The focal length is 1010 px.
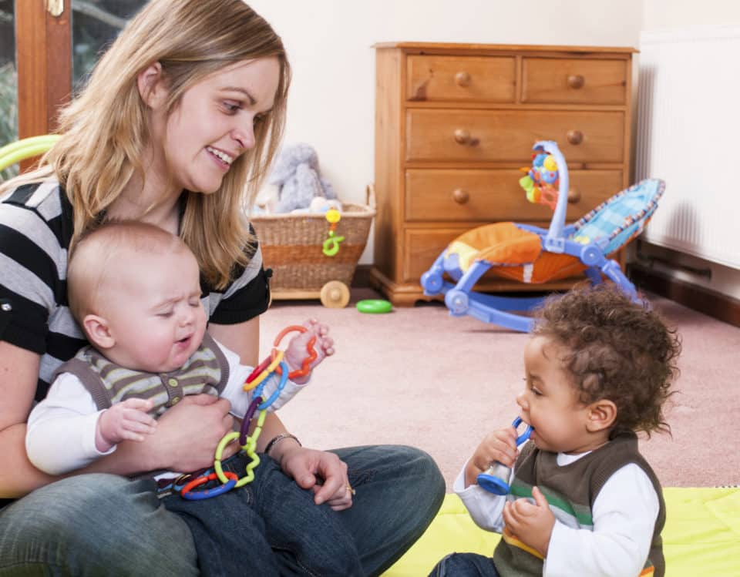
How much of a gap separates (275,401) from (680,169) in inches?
105

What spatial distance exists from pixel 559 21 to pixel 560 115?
579 millimetres

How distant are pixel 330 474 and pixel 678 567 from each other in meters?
0.64

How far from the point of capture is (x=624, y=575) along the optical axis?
114cm

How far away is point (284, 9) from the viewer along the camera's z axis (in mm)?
3904

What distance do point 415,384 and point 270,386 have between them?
4.54 feet

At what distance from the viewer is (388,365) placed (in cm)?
290

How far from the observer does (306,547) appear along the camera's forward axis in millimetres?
1297

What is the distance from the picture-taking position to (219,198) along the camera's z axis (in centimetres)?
143

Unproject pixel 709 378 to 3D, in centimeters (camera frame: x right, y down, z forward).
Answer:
(92, 25, 276)

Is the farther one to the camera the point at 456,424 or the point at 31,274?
the point at 456,424

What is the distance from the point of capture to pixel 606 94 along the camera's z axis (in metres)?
3.72

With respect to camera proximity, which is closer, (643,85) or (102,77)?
(102,77)

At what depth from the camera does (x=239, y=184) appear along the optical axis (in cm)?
145

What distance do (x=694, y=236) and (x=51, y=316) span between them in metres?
2.75

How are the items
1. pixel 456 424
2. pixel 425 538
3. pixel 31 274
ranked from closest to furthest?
pixel 31 274 < pixel 425 538 < pixel 456 424

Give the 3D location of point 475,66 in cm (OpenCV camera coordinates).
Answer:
(38, -79, 362)

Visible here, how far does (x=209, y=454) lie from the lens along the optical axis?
126cm

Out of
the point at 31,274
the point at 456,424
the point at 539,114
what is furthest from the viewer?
the point at 539,114

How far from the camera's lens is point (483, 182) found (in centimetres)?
366

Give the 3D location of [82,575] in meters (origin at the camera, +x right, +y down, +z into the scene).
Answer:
(-0.31, 0.31, 1.11)

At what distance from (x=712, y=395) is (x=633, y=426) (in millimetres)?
1478

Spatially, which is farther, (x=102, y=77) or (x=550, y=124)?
(x=550, y=124)
